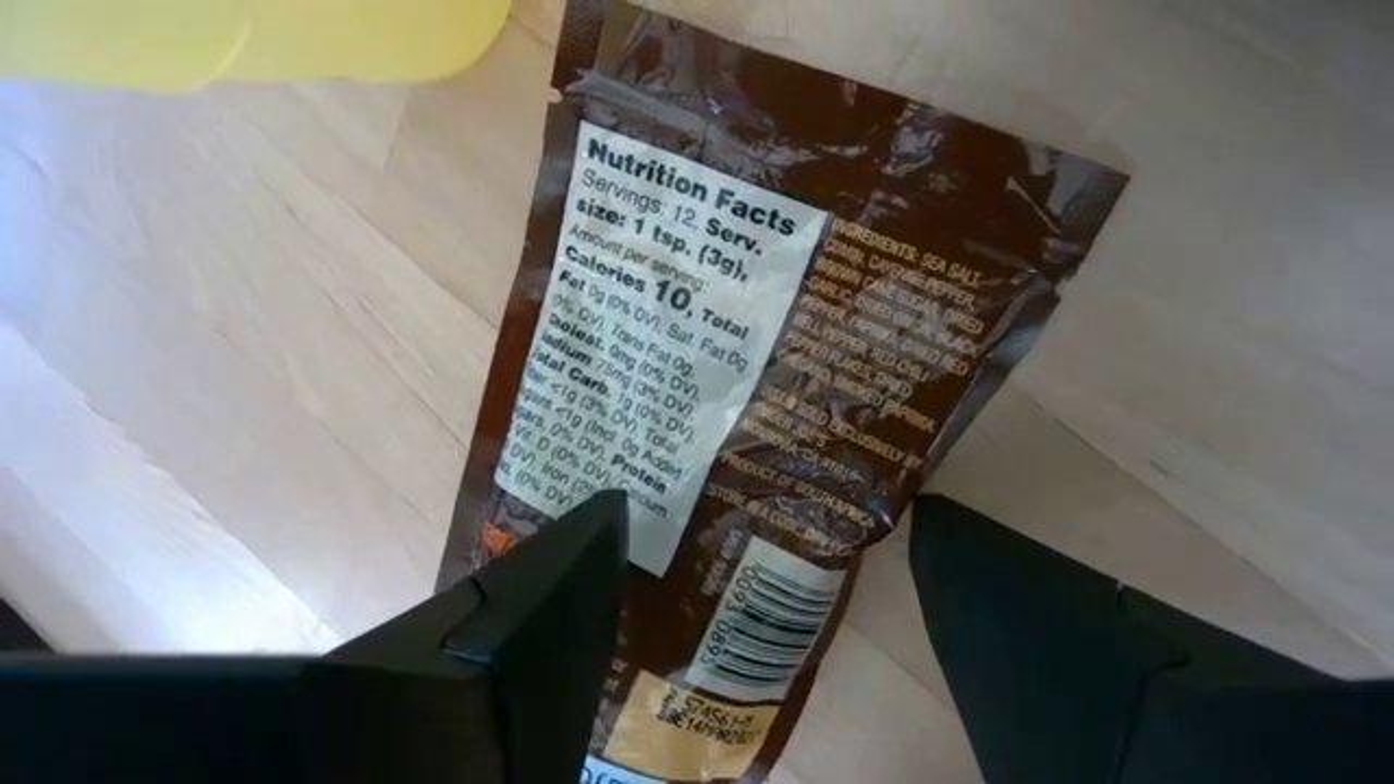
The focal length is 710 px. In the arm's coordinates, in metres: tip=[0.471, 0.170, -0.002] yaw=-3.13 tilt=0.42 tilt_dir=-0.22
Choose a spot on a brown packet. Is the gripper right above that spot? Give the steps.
Brown packet: at (741, 327)
Going straight down, the gripper lands at: (768, 522)
Gap right in the picture ≈ -0.004 m
Gap up in the picture ≈ 0.031 m
Picture right, in the arm's axes = (cos(yaw), sin(yaw)) = (cos(-3.13), sin(-3.13)) = (-1.000, -0.012)
Picture up, in the arm's axes = (-sin(yaw), cos(yaw)) = (0.012, -1.000)
Move = gap right · picture right + gap up · picture up = -0.004 · (-1.000, -0.012) + 0.031 · (0.012, -1.000) = (0.004, -0.031) m
Target = tip + move = (0.471, 0.170) + (0.004, -0.031) = (0.475, 0.139) m
Distance to move = √(0.004² + (-0.031)²) = 0.031 m
Lined up (within 0.02 m)? 0.031 ≥ 0.02, so no
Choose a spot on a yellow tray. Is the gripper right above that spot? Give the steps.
Yellow tray: at (260, 33)
Going straight down, the gripper lands at: (768, 522)
Gap right in the picture ≈ -0.052 m
Gap up in the picture ≈ 0.068 m
Picture right, in the arm's axes = (cos(yaw), sin(yaw)) = (cos(-3.13), sin(-3.13)) = (-1.000, -0.012)
Picture up, in the arm's axes = (-sin(yaw), cos(yaw)) = (0.012, -1.000)
Move = gap right · picture right + gap up · picture up = -0.052 · (-1.000, -0.012) + 0.068 · (0.012, -1.000) = (0.053, -0.067) m
Target = tip + move = (0.471, 0.170) + (0.053, -0.067) = (0.524, 0.103) m
Distance to move = √(0.053² + (-0.067)²) = 0.085 m
Lined up (within 0.02 m)? 0.085 ≥ 0.02, so no
